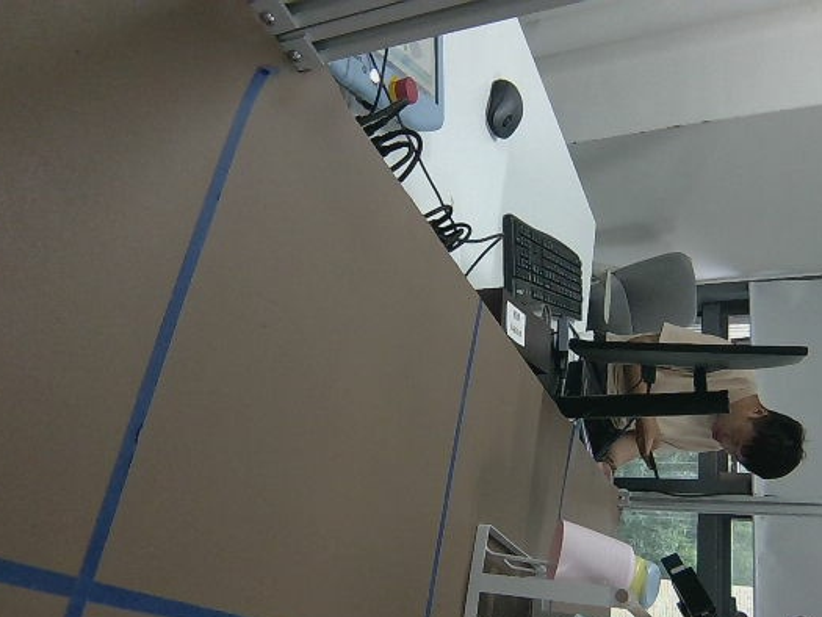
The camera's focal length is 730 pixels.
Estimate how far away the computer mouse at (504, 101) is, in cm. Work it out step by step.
Real size ≈ 9.2 cm
Edges: (504, 80), (504, 138)
Size in pixels = 138 - 80 = 58 px
Depth = focal length * real size / size in pixels = 730 * 9.2 / 58 = 115.8 cm
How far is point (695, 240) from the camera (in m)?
2.76
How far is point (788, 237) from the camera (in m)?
2.65
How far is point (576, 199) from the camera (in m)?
1.64
